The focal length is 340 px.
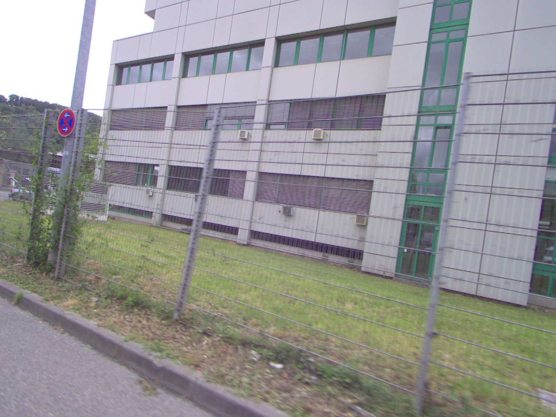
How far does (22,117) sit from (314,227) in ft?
45.3

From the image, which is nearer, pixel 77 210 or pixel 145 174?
pixel 77 210

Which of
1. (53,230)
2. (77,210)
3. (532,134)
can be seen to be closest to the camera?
(532,134)

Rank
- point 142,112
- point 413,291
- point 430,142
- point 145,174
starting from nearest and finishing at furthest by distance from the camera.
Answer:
1. point 430,142
2. point 142,112
3. point 413,291
4. point 145,174

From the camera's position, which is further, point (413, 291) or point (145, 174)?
point (145, 174)

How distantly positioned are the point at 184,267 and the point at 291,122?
166 inches

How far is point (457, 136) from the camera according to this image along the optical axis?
8.24 feet

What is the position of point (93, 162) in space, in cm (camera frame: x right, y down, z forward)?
(-262, -62, 479)

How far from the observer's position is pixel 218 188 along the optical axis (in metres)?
21.8

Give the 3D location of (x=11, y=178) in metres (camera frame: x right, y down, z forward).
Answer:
(-4.72, -0.52, 5.89)

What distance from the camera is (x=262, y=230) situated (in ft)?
63.6

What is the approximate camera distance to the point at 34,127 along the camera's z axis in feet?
18.3

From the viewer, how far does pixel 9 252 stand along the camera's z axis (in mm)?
5868

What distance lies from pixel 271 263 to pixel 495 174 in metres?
9.53

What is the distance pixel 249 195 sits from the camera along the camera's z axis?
65.0 ft

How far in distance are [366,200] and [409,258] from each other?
362 cm

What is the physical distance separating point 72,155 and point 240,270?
3.83 m

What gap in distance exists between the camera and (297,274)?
8515 millimetres

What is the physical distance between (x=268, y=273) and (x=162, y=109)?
4078 mm

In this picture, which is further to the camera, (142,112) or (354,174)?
(354,174)

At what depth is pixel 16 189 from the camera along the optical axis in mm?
5747

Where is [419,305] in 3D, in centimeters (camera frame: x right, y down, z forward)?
(270, 177, 661)

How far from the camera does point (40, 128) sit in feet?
17.6
